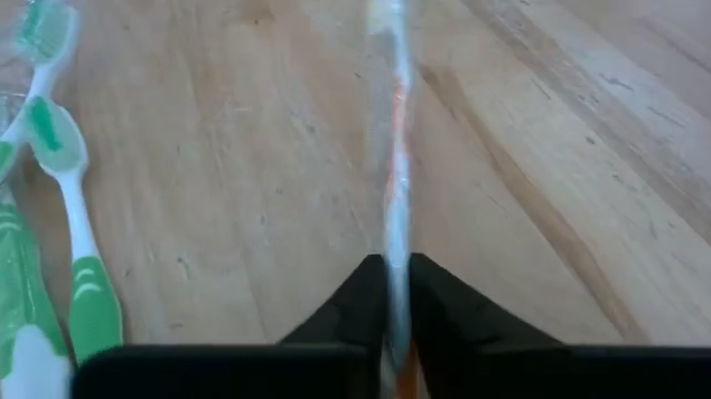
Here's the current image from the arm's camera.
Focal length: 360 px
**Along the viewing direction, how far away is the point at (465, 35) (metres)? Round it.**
It's roughly 0.15m from the lens.

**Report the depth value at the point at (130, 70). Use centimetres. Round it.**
The point at (130, 70) sits about 13cm away.

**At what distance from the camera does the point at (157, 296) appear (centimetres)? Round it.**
Depth: 10cm.

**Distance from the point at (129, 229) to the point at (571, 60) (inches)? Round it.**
They're about 7in apart.

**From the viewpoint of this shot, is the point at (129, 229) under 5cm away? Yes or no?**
No

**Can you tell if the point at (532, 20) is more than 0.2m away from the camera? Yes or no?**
No

